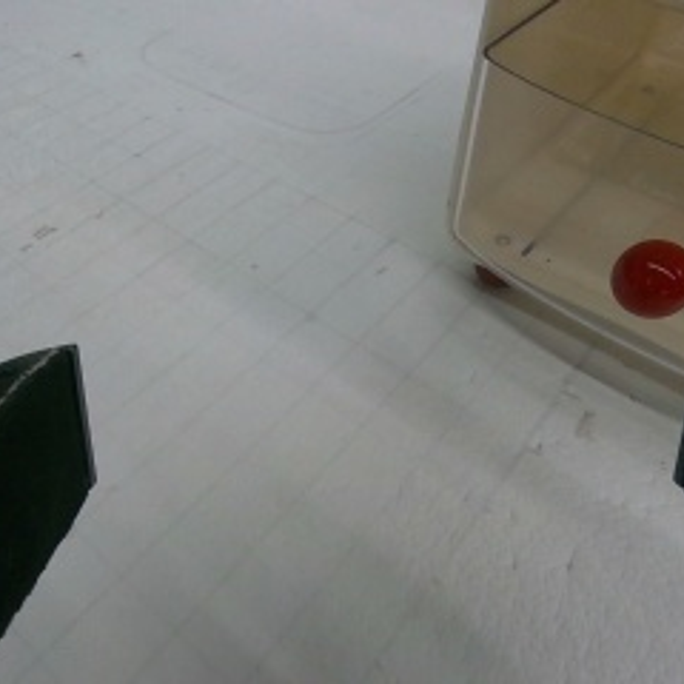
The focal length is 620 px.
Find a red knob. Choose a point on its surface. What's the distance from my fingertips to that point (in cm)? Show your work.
Where the fingertips would meet: pixel (364, 389), depth ~ 11.2 cm
Red knob: pixel (654, 277), depth ~ 13.4 cm
Ahead = object depth - fingertip depth = 13.4 - 11.2 = 2.2 cm
Right of the fingertips ~ 6.5 cm
Down from the fingertips ~ -2.3 cm
Total distance = sqrt(ahead**2 + right**2 + down**2) = sqrt(2.2**2 + 6.5**2 + (-2.3)**2) = 7.2 cm
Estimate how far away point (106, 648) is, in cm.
14.0
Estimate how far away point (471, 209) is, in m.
0.189
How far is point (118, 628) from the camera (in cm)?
14.3
